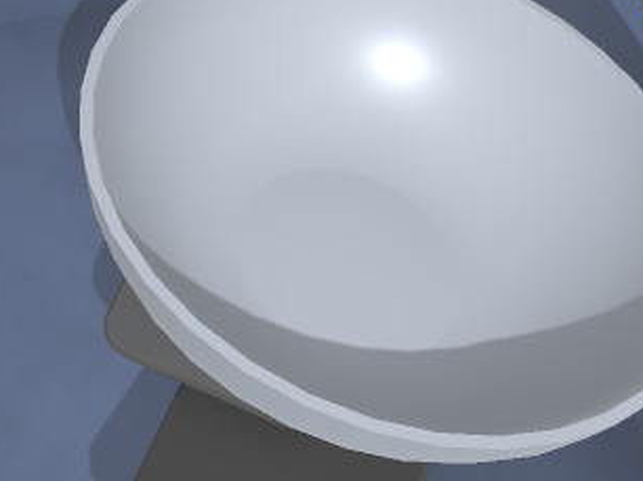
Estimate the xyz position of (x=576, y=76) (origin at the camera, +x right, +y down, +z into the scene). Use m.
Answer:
(0.072, -0.046, 0.343)

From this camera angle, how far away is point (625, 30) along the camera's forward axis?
353mm

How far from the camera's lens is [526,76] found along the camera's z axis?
0.350 meters

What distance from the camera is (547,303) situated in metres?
0.328

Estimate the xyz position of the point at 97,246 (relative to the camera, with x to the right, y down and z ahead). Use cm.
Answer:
(-8.1, 0.2, 43.4)

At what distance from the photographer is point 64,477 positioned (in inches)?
14.86

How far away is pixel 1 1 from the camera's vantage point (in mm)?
497

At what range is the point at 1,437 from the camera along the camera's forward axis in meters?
0.384

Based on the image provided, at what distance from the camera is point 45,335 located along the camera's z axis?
0.409 meters

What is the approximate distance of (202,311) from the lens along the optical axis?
0.296 meters

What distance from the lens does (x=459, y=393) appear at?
0.307 m
